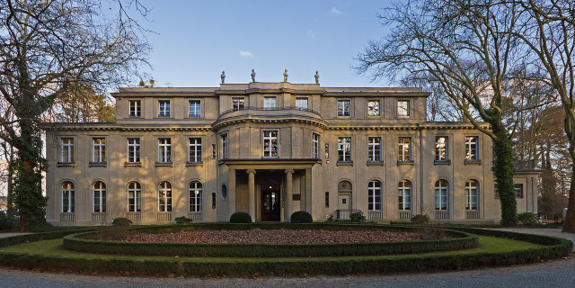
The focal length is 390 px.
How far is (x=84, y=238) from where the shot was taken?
16.0m

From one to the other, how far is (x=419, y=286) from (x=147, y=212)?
26.0 meters

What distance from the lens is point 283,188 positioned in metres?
29.9

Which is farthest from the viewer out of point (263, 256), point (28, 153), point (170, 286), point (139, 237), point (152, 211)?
point (152, 211)

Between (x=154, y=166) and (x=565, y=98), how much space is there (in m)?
28.1

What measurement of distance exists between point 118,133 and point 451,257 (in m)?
27.2

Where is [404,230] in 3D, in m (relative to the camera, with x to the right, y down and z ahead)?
(5.88, 4.35, 19.59)

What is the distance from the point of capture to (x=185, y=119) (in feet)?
104

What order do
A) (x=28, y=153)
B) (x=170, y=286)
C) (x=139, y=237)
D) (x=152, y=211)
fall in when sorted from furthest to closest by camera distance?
(x=152, y=211), (x=28, y=153), (x=139, y=237), (x=170, y=286)

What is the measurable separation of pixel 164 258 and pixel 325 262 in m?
4.94

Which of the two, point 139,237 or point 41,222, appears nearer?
point 139,237

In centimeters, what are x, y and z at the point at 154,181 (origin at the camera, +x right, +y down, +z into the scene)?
(-1057, 297, 3116)

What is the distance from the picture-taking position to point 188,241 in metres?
15.6

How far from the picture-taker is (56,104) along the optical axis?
14492 millimetres

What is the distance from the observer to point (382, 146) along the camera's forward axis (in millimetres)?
31719

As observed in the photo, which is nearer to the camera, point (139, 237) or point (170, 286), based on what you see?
point (170, 286)

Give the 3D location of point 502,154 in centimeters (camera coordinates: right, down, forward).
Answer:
(1570, 75, 2852)

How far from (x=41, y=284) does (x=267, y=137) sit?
20.0 meters

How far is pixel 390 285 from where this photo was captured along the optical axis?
30.4 ft

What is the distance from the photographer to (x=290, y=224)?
21.9m

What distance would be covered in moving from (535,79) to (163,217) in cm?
2726

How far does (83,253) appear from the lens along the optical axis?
1362 cm

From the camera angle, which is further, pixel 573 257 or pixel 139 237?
pixel 139 237
